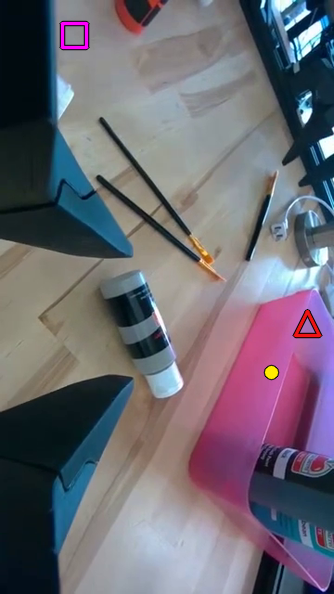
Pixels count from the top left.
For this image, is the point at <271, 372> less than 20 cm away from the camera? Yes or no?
no
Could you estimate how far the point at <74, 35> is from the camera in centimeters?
It's about 24.7 cm away.
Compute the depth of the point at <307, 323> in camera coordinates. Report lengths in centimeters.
39.9 cm.
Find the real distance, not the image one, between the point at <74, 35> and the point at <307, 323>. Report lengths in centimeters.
My estimate is 39.4 cm.
